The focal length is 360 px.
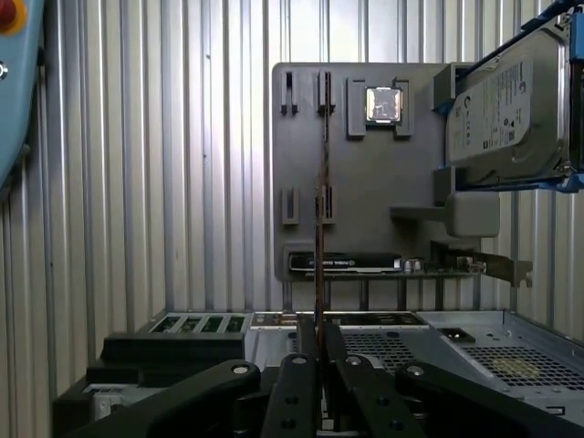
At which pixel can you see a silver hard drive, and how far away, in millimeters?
[502,109], 267 millimeters

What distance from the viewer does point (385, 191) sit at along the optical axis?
35.8cm

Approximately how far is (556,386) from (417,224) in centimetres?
18.0

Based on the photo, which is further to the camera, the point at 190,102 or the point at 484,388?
the point at 190,102

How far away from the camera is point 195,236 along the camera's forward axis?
1.173 feet

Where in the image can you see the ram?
(321, 210)

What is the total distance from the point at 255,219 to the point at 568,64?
26.5 centimetres

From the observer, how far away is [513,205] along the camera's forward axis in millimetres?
369

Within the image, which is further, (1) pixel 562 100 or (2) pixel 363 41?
(2) pixel 363 41

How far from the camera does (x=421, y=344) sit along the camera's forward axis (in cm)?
27.6

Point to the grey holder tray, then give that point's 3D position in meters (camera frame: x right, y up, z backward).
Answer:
(356, 237), at (0.063, -0.015, -0.358)

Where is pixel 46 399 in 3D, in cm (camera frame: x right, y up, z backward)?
(-24.9, -17.8, -36.0)

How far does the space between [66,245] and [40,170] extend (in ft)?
0.254

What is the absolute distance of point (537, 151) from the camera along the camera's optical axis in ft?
0.770

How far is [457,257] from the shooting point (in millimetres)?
314

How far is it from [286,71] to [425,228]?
20.6 cm

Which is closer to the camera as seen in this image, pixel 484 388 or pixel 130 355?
pixel 484 388

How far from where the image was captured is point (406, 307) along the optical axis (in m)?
0.371

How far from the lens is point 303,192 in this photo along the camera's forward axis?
35.5 cm

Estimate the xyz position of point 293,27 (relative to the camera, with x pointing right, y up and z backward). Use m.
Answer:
(0.001, 0.192, -0.354)

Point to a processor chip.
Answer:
(383,102)
